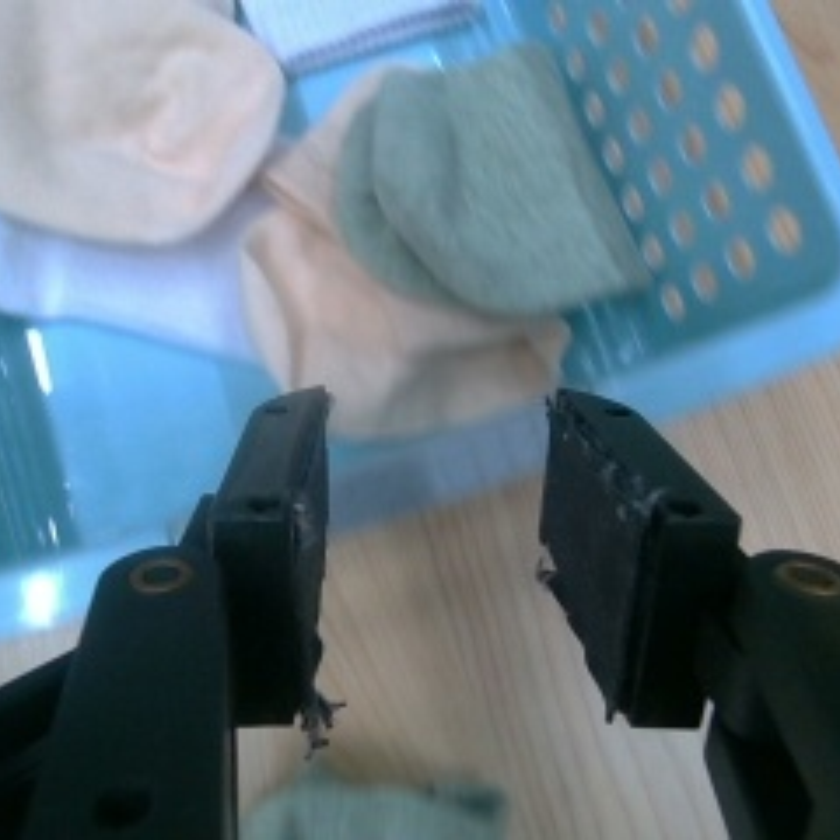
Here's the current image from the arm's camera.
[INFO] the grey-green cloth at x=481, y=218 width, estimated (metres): 0.072
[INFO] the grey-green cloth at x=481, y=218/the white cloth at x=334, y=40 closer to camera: grey-green cloth
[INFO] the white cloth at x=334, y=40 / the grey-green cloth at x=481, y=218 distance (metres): 0.079
